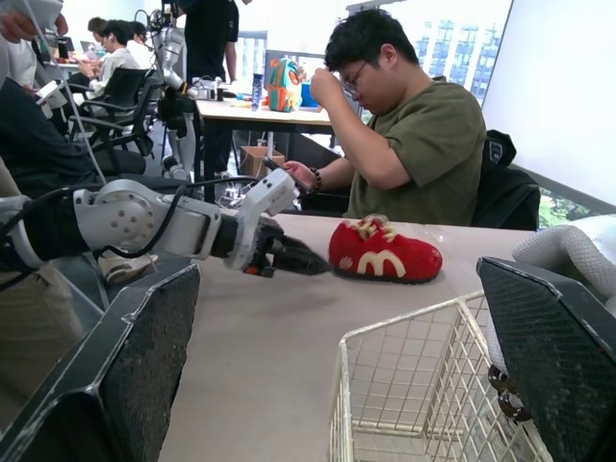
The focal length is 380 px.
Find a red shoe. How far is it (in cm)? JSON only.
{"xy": [367, 249], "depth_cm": 47.6}
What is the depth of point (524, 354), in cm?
8.1
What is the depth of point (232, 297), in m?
0.41
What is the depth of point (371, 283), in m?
0.49
